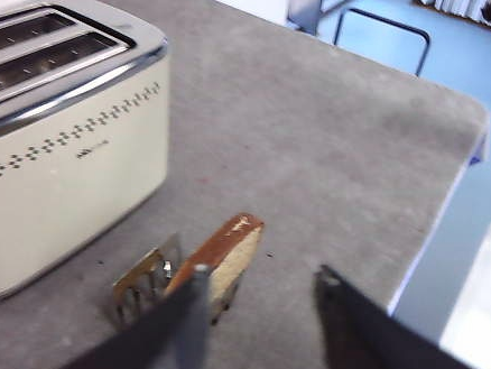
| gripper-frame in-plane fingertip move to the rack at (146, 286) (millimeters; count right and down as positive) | (-110, 183) |
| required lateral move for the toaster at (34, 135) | left |
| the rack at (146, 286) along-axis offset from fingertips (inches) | 11.7 |
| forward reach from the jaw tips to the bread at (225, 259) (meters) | 0.191 |
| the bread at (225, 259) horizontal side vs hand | left |
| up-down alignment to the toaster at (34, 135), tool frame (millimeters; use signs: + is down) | 27 |
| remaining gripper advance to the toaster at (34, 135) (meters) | 0.249 |
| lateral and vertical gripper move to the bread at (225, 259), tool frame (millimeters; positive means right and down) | (-27, 95) |
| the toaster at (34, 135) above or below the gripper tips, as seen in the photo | above |
